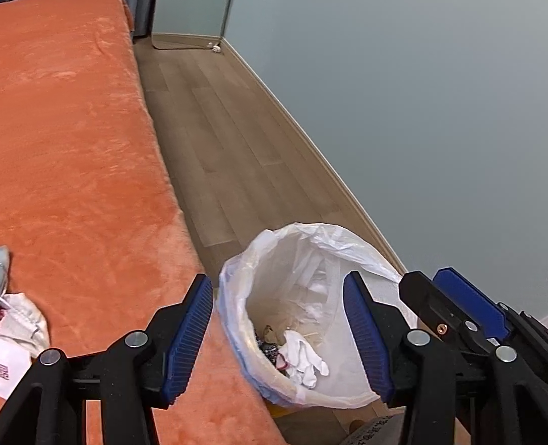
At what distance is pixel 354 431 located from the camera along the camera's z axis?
0.654 m

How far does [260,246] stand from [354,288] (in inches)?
10.75

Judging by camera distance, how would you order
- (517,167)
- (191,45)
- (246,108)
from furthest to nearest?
(191,45) → (246,108) → (517,167)

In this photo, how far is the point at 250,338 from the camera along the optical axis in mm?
303

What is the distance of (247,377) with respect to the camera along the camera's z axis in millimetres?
315

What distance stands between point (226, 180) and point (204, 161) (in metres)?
0.123

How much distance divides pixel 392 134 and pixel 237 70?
1124 millimetres

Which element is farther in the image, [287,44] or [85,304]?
[287,44]

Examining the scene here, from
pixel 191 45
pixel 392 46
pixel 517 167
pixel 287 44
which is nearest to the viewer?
pixel 517 167

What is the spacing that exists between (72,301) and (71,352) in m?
0.060

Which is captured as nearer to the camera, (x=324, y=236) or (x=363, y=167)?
(x=324, y=236)

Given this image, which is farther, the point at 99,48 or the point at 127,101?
the point at 99,48

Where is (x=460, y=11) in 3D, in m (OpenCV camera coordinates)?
(0.553, -0.607, 0.630)

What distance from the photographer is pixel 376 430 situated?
1.869ft

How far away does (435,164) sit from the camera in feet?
2.890

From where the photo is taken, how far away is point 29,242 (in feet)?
0.995

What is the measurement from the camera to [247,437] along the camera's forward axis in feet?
0.875

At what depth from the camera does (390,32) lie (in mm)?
860

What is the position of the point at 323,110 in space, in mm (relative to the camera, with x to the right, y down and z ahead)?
(212, -473, 1242)

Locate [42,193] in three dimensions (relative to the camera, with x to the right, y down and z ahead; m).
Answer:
(-0.325, -0.034, 0.345)

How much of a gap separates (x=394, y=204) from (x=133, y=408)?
1.111 m

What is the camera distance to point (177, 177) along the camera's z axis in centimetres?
107.9

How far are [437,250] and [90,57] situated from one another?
1164 mm
